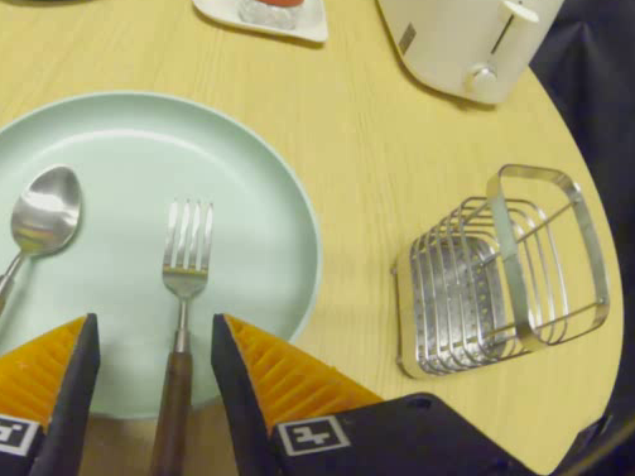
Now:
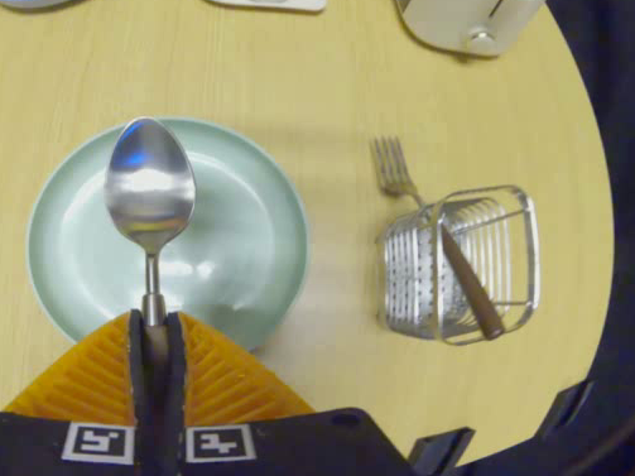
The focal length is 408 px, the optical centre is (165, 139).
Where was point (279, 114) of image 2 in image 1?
[273, 126]
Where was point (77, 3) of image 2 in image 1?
[71, 2]
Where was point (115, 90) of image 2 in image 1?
[91, 79]
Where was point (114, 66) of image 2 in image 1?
[95, 59]
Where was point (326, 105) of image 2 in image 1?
[325, 125]
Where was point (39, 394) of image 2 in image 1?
on the gripper
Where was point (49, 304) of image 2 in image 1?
out of view
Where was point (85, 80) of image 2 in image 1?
[59, 66]
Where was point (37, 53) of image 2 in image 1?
[15, 37]
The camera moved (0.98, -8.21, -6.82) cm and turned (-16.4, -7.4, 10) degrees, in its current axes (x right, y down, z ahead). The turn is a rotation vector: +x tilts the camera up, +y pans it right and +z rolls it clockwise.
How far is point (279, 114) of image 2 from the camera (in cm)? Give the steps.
In image 1: (273, 126)
Lens distortion: small
Without the rotation = (273, 126) rotated by (16.4, 7.4, -10) degrees = (325, -25)
Shift in y = -25 − 114 = -139 px
Pixels from centre = -25 − 139 = -164 px
Depth = (focal length × move down − pixels from centre × move ahead) / shift = (408 × (-8.21) − (-164) × (-6.82)) / (-139) = (-3349.68 − 1118.48) / (-139) = -4468.16 / (-139) = 32.1 cm
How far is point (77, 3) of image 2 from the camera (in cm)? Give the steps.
In image 1: (71, 2)
Lens distortion: too large to triangulate
Depth by eye ≈ 41.8 cm
